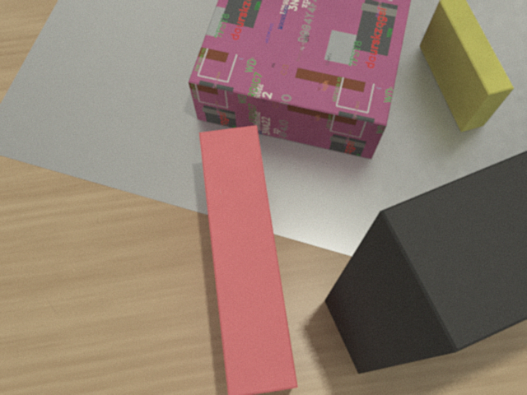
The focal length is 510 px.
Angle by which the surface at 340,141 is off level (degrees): 90
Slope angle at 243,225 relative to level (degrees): 0
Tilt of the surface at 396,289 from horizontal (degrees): 90
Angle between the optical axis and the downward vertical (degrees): 21
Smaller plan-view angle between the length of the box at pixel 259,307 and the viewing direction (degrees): 8
